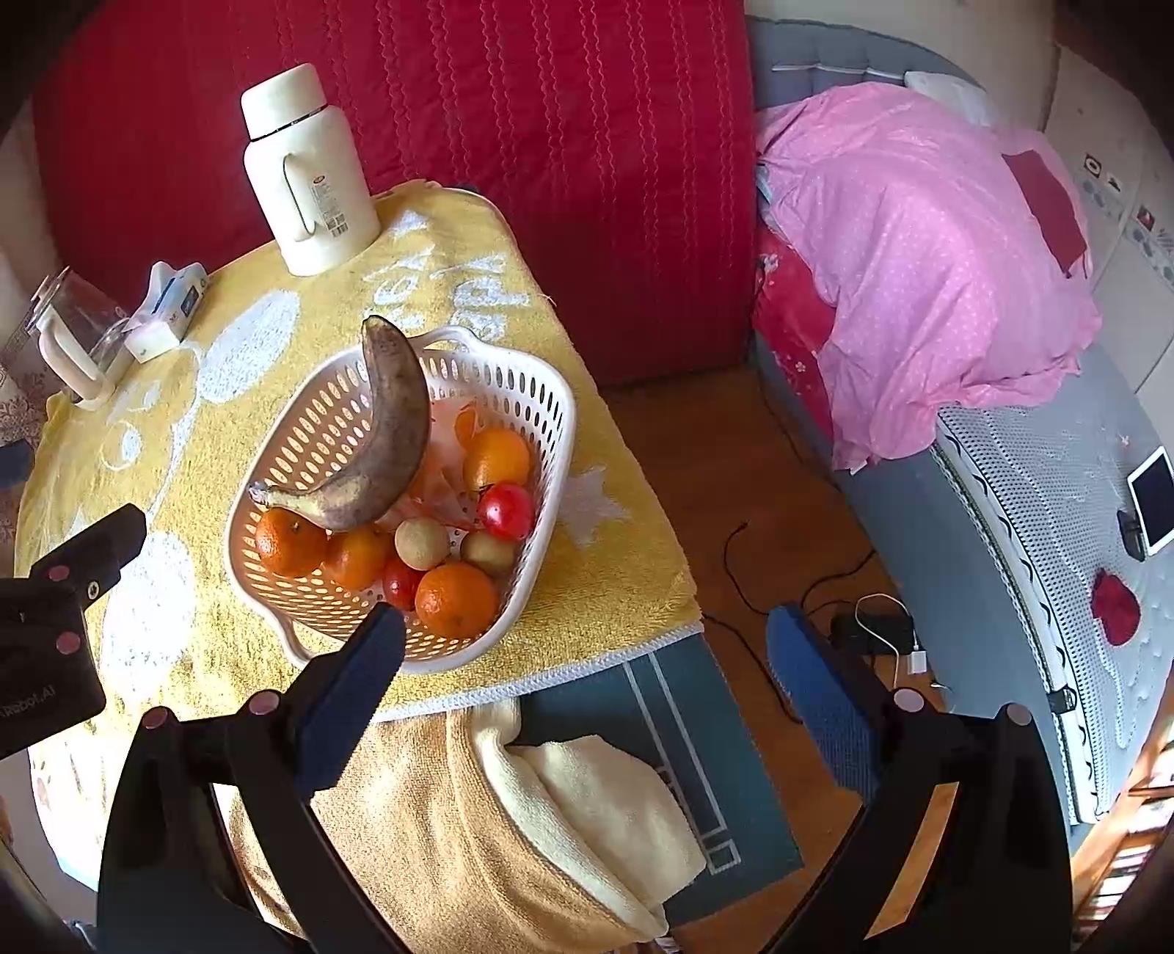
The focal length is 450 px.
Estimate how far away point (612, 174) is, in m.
0.814
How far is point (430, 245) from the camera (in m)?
0.408
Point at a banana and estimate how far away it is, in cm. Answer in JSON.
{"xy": [356, 494], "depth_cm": 18.9}
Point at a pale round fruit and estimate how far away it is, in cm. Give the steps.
Pixel: (422, 538)
Opposite edges: (422, 516), (422, 570)
Span in pixels = 570 - 516 = 54 px
Real span ≈ 2.6 cm
Distance = focal length × real span / span in pixels = 450 × 2.6 / 54 = 21.7 cm
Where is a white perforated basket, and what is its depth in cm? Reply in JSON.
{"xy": [519, 392], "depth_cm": 24.1}
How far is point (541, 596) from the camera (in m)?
0.236
